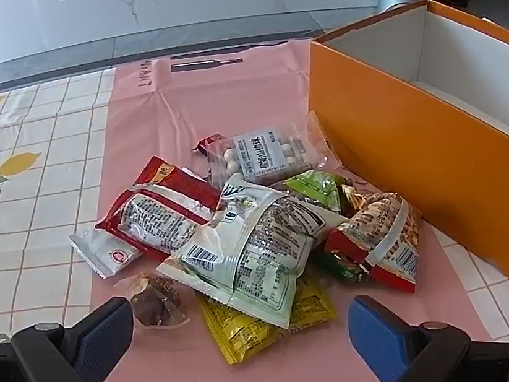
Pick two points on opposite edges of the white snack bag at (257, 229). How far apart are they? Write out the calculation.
True size ≈ 8.9 cm
Opposite edges: (223, 302), (276, 190)
Apparent size = √((276 − 223)² + (302 − 190)²) = 124 px
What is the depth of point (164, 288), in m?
0.314
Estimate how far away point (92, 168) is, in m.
0.471
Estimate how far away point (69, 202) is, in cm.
43.3
